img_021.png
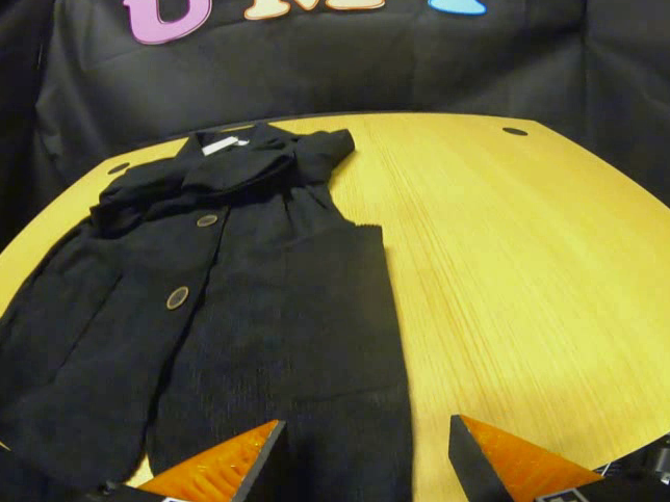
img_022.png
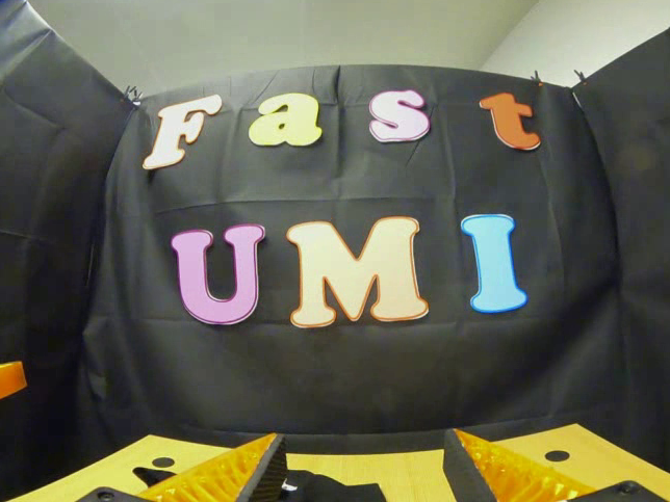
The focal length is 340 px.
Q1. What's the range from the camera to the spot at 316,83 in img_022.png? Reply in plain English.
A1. The picture puts the spot at 316,83 in img_022.png at a depth of 108.8 centimeters.

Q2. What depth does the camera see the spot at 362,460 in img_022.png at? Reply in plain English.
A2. From the lens, the spot at 362,460 in img_022.png is about 60.9 centimeters away.

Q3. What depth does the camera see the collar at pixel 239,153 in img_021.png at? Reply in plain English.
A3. The z-distance from the camera to the collar at pixel 239,153 in img_021.png is 38.4 centimeters.

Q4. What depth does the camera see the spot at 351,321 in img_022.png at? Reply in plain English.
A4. Looking through the camera, the spot at 351,321 in img_022.png is about 86.2 centimeters away.

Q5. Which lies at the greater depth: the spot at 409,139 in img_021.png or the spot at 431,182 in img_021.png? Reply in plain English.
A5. When the spot at 409,139 in img_021.png and the spot at 431,182 in img_021.png are compared by camera distance, the farther is the spot at 409,139 in img_021.png.

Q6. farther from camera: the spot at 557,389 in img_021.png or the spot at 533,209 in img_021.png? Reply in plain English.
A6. Between the spot at 557,389 in img_021.png and the spot at 533,209 in img_021.png, the more distant from the lens is the spot at 533,209 in img_021.png.

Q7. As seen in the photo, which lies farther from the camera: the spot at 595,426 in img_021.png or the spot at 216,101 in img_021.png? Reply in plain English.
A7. Between the spot at 595,426 in img_021.png and the spot at 216,101 in img_021.png, the object deeper in the scene is the spot at 216,101 in img_021.png.

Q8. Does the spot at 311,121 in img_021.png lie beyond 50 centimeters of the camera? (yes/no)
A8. yes

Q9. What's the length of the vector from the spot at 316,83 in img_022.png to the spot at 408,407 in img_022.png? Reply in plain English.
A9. Going straight from the spot at 316,83 in img_022.png to the spot at 408,407 in img_022.png covers 120.8 centimeters.

